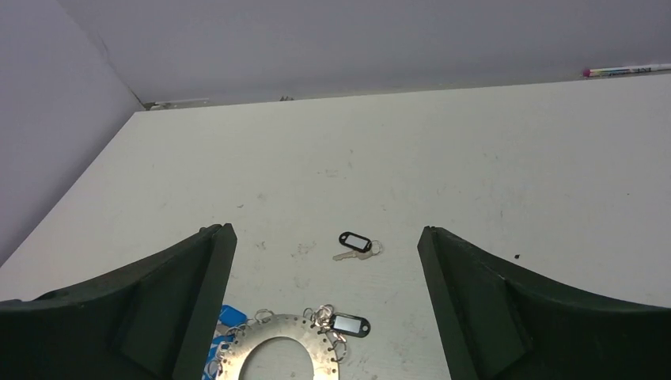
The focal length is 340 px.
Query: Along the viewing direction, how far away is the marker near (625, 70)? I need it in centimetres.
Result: 55.6 centimeters
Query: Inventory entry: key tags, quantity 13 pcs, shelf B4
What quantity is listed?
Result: 13 pcs
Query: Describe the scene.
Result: A pale table surface sits against light grey walls or panels, with two dark gripper jaws reaching in from the bottom. Between them are a key with a black-framed tag and, nearer the camera, a curved metal piece with rings and tags attached. A pen or marker lies at the far right edge.
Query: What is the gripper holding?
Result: The gripper isn't holding anything; its jaws are open and empty.
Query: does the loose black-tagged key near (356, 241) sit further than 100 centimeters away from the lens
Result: no
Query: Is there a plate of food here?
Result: No, there is no plate of food in view.
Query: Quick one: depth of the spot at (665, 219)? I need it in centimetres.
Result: 38.3 centimeters
